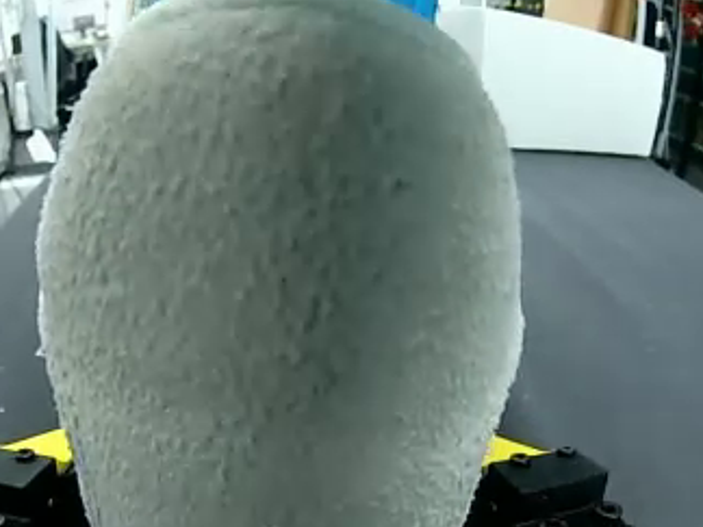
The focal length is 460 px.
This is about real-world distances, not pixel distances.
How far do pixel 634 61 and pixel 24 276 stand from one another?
0.626 meters

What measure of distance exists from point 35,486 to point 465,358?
2.91 inches

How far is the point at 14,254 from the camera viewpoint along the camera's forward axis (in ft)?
0.709

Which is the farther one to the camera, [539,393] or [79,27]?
[79,27]

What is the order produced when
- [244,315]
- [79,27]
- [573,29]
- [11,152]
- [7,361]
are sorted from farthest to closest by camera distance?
[79,27], [11,152], [573,29], [7,361], [244,315]

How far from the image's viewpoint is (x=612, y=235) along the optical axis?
0.292 m

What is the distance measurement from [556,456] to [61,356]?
9.3cm

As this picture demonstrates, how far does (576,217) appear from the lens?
0.312 m

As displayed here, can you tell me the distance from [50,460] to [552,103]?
507 millimetres

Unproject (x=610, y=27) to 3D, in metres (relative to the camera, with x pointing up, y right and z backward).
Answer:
(1.644, 1.926, -2.589)

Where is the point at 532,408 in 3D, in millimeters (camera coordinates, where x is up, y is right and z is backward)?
(-52, 68, -155)

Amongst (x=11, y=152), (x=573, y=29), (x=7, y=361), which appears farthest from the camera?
(x=11, y=152)

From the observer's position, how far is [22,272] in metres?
0.202

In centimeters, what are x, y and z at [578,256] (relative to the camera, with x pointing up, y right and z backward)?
(0.4, 14.0, -25.9)

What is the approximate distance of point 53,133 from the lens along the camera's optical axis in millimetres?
1661

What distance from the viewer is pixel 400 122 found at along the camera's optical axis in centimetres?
4.9

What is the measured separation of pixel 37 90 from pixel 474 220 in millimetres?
2251

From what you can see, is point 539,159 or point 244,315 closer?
point 244,315

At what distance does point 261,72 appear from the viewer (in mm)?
44

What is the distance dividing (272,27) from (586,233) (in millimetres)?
302

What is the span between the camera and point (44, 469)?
64 millimetres

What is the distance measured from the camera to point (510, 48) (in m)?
0.396

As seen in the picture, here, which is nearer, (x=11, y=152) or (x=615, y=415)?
(x=615, y=415)
